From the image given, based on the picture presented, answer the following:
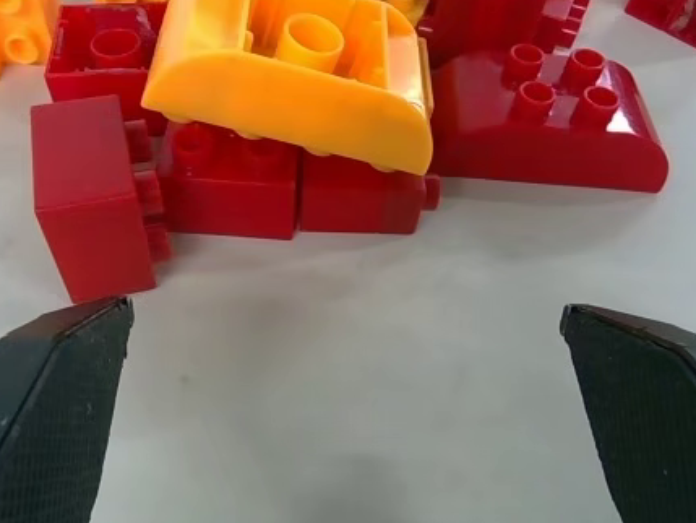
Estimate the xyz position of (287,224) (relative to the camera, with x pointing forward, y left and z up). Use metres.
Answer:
(0.154, 0.015, 0.009)

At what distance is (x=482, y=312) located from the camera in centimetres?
14.8

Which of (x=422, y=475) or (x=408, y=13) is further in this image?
(x=408, y=13)

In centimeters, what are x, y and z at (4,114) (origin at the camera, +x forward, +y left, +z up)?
(17.7, 9.8, 4.2)

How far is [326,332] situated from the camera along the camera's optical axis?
141mm

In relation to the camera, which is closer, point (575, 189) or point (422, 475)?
point (422, 475)

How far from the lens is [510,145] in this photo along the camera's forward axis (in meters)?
0.171

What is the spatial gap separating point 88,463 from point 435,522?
6.5cm

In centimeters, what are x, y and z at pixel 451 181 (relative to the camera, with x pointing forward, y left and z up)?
(17.5, -2.8, 2.1)

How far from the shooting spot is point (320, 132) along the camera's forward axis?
135 mm

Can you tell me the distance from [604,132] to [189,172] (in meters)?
0.105

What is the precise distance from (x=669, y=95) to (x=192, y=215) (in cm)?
15.7

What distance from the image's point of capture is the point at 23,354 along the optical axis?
6.9cm

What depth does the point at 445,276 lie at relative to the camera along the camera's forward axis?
0.153 metres

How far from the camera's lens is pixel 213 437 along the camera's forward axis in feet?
0.399

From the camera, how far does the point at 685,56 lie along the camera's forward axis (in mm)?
228

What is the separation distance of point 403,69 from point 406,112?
0.013 meters

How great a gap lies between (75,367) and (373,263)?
0.294ft

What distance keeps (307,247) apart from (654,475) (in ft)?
0.312

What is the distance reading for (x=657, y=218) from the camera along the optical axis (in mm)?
174

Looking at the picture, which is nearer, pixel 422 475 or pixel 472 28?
pixel 422 475
